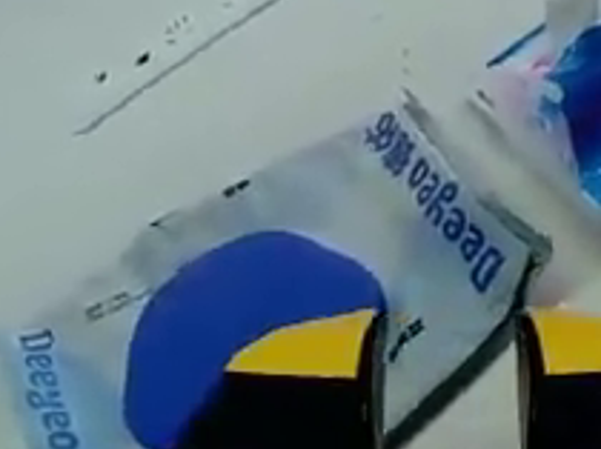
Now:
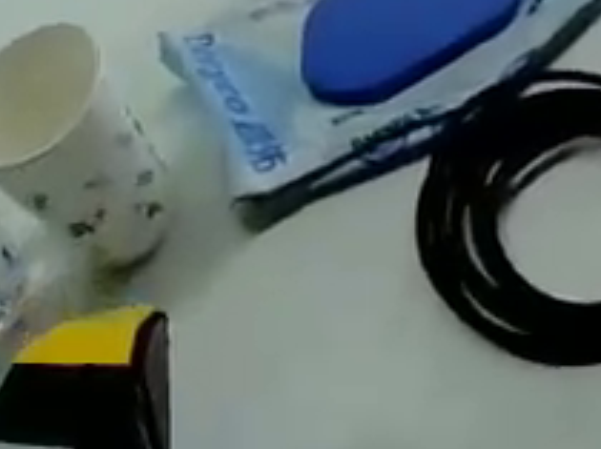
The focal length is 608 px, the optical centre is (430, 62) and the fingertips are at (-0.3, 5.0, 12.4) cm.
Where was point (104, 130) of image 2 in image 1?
out of view
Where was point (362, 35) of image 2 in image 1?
[186, 369]
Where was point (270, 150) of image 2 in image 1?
out of view
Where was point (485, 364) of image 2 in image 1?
out of view
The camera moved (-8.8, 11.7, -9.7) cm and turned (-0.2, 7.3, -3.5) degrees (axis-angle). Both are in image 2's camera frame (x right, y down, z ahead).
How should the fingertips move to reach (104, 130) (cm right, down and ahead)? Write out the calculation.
Same point in image 1: out of view, so can't triangulate
Depth by eye ~ 17.7 cm
Right of the camera ~ -10.6 cm
Down from the camera ~ 2.2 cm
Offset = (right, down, depth) - fingertips = (-10.6, 2.2, 17.7) - (-0.3, 5.0, 12.4) = (-10.3, -2.8, 5.3) cm
Between the fingers? no
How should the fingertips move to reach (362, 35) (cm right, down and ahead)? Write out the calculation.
Same point in image 1: (186, 369)
Lens distortion: too large to triangulate
Depth by eye ~ 27.0 cm
Right of the camera = (x - centre x) * depth / focal length = (362 - 430) * 27.0 / 608 = -3.0 cm
Down from the camera = (y - centre y) * depth / focal length = (35 - 62) * 27.0 / 608 = -1.2 cm
Offset = (right, down, depth) - fingertips = (-3.0, -1.2, 27.0) - (-0.3, 5.0, 12.4) = (-2.7, -6.2, 14.6) cm
Between the fingers? no
